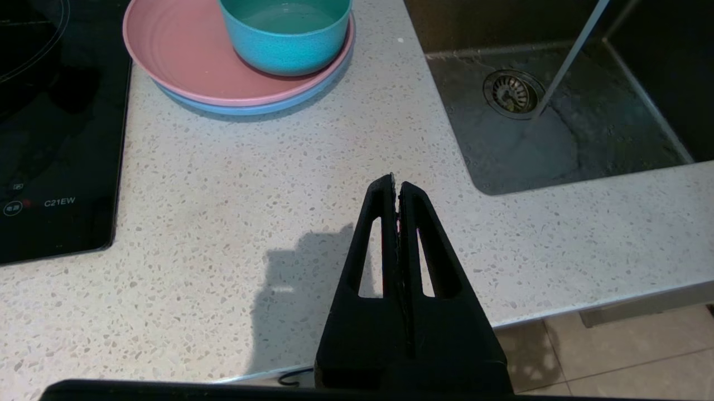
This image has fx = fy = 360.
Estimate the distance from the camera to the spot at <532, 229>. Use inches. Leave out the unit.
12.2
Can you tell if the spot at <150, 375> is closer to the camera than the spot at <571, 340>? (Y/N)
Y
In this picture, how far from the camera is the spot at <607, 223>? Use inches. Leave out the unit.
12.6
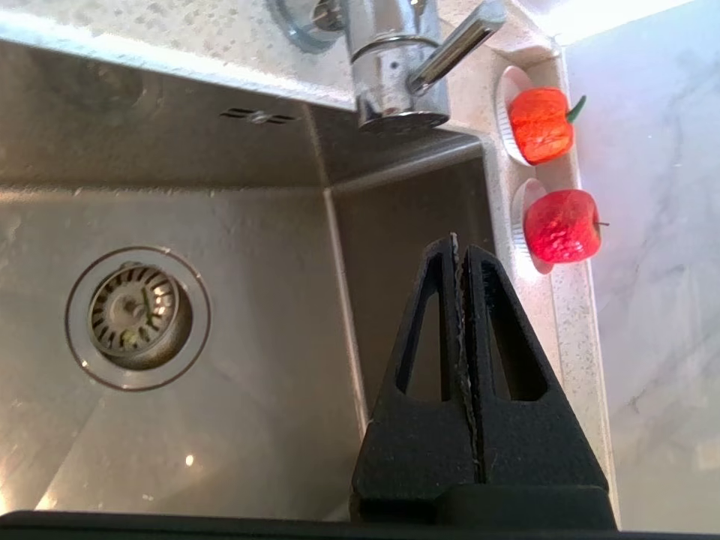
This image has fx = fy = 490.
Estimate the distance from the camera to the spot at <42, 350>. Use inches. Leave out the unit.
14.4
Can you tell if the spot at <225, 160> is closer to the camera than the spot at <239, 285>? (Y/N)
Y
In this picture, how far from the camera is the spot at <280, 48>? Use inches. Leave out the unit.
10.4
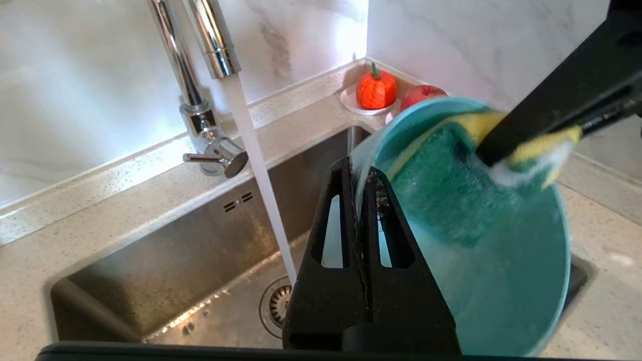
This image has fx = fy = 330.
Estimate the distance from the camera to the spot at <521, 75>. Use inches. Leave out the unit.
17.6
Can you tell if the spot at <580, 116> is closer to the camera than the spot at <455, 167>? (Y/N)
Y
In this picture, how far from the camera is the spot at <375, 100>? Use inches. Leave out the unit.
22.7
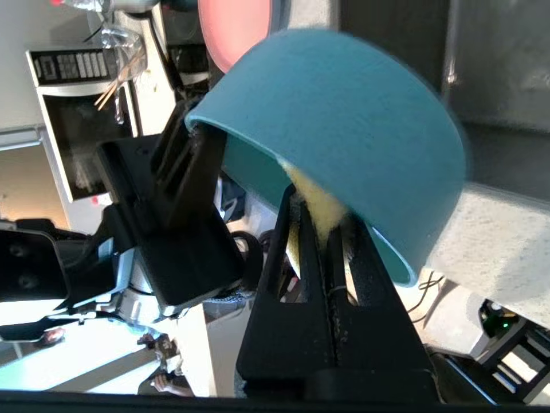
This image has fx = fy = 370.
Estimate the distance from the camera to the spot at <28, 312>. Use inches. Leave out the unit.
7.5
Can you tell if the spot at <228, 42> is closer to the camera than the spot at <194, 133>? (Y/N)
N
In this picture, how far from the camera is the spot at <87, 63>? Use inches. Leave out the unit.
47.0
